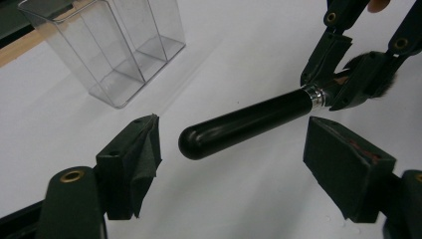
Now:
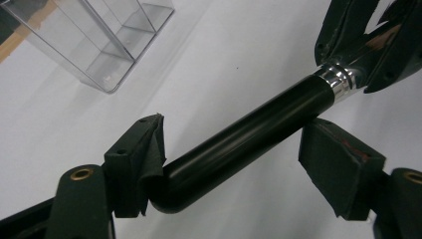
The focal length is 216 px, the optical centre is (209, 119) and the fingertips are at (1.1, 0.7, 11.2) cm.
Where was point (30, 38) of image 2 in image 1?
[52, 39]
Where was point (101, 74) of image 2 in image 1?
[112, 89]
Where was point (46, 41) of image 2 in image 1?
[70, 43]
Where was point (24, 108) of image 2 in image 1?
[26, 110]
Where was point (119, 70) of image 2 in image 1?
[129, 89]
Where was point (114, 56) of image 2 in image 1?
[126, 75]
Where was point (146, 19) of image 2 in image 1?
[161, 47]
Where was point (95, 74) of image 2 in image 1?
[107, 87]
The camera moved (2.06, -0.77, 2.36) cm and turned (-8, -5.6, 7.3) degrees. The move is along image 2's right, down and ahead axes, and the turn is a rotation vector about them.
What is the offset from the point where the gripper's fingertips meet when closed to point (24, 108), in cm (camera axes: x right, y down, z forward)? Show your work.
In image 1: (26, 110)
Lens distortion: small
With the camera's turn undone = (26, 110) rotated by (8, 5.6, -7.3) degrees = (57, 102)
Disparity in x = 57 - 24 = 33 px
Pixels from centre = 57 - 209 = -152 px
Depth = (focal length * move right - pixels from centre * move ahead) / disparity = (216 * 2.06 - (-152) * 2.36) / 33 = (444.96 - (-358.72)) / 33 = 803.68 / 33 = 24.4 cm
Right of the camera: about -21.2 cm
Down from the camera: about -1.3 cm
Offset = (right, down, depth) - fingertips = (-21.2, -1.3, 24.4) - (1.1, 0.7, 11.2) = (-22.3, -2.0, 13.2) cm
If I closed now, would that point be between the fingertips? no
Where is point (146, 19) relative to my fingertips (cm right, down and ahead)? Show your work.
In image 1: (161, 47)
Lens distortion: small
With the camera's turn undone = (161, 47) rotated by (8, 5.6, -7.3) degrees = (170, 19)
Disparity in x = 170 - 146 = 24 px
Pixels from centre = 170 - 209 = -39 px
Depth = (focal length * move right - pixels from centre * move ahead) / disparity = (216 * 2.06 - (-39) * 2.36) / 24 = (444.96 - (-92.04)) / 24 = 537 / 24 = 22.4 cm
Right of the camera = (x - centre x) * depth / focal length = (146 - 209) * 22.4 / 216 = -6.5 cm
Down from the camera = (y - centre y) * depth / focal length = (19 - 119) * 22.4 / 216 = -10.4 cm
Offset = (right, down, depth) - fingertips = (-6.5, -10.4, 22.4) - (1.1, 0.7, 11.2) = (-7.6, -11.1, 11.2) cm
If I closed now, would that point be between the fingertips? no
